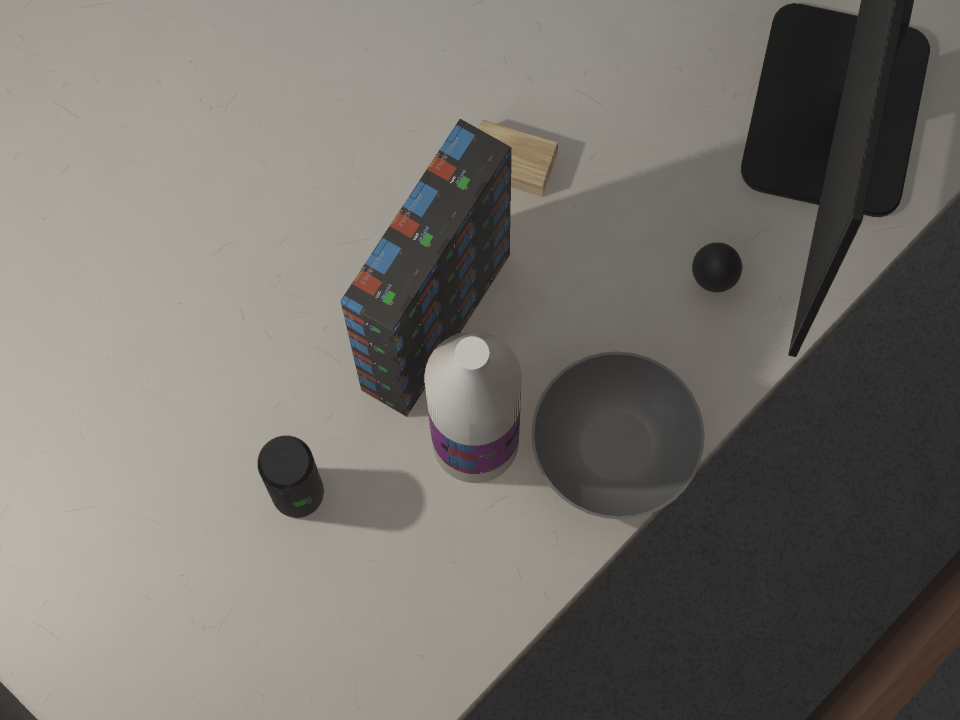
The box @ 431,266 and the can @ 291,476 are 0.26 m apart.
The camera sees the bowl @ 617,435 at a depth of 2.10 m.
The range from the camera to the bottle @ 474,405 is 1.85 m.
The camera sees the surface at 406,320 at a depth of 1.85 m.
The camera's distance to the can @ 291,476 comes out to 1.95 m.
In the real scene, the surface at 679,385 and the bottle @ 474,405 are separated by 0.30 m, point to point.
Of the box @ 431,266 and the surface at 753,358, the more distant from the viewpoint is the surface at 753,358.
